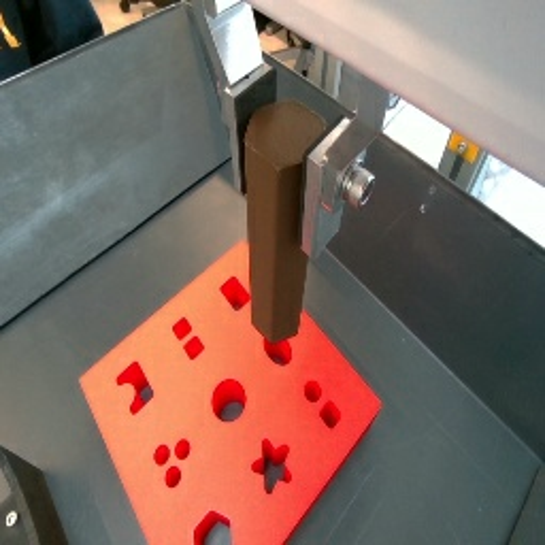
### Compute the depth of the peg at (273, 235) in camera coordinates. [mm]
141 mm

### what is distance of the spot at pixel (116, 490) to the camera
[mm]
351 mm

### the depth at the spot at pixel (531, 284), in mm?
310 mm

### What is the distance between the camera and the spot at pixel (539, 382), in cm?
33.6 cm

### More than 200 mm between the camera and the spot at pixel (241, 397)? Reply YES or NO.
YES

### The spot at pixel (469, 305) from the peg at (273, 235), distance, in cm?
31.7 cm

